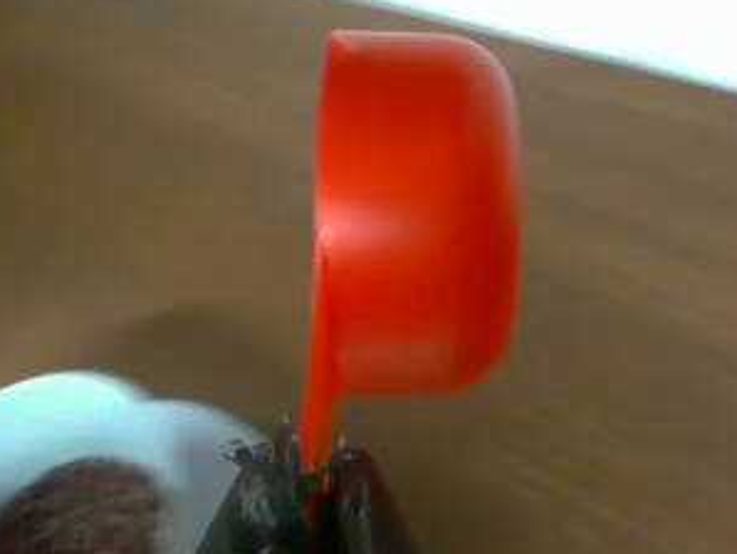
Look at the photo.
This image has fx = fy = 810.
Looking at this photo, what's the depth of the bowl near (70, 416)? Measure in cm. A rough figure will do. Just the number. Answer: 31
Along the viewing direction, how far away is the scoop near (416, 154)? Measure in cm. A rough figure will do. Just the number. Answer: 10
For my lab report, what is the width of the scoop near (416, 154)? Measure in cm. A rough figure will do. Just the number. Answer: 3
